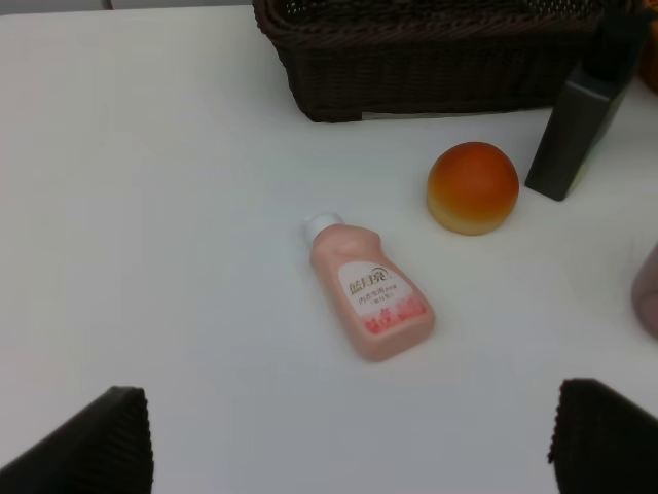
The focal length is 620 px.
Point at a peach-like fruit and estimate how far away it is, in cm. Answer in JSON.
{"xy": [471, 188], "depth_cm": 44.8}
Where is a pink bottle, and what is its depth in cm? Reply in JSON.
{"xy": [369, 303], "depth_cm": 40.5}
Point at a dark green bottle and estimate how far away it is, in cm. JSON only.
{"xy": [582, 124], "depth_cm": 43.1}
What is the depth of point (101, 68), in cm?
58.3
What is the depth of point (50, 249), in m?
0.467
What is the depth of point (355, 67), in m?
0.498
